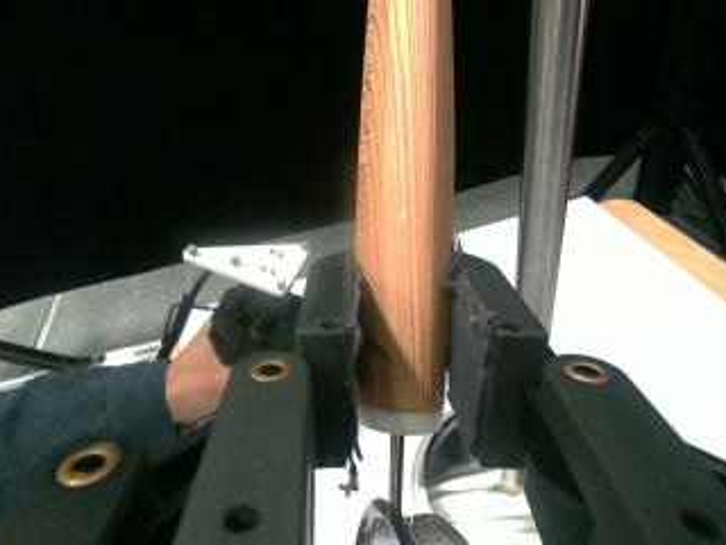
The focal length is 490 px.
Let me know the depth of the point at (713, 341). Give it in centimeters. About 41.6 cm from the camera.
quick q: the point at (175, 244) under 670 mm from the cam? no
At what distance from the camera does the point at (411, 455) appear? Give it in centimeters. Around 37.8 cm.
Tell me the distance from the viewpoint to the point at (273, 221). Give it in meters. The point at (273, 221) sits about 1.389 m away.
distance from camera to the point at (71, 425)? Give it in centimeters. Around 36.9 cm.
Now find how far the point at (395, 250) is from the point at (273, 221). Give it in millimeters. They're about 1323 mm apart.
